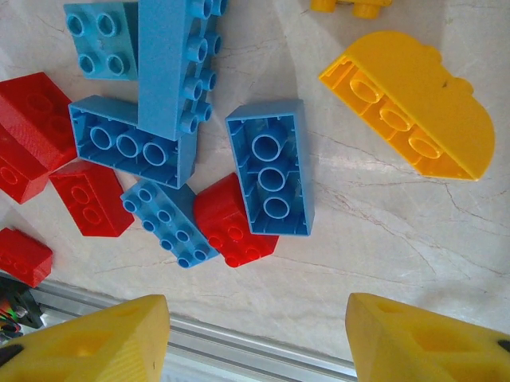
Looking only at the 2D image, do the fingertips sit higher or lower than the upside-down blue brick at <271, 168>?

Lower

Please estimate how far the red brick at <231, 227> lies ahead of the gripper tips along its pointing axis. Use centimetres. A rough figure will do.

8 centimetres

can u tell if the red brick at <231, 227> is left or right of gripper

Left

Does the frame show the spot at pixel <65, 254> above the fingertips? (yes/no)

Yes

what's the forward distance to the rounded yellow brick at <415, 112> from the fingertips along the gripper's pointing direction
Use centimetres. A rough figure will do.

3 centimetres

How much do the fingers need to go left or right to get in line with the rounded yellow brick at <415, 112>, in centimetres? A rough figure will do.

Right 5 centimetres

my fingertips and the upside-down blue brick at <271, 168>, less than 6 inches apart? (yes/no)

Yes

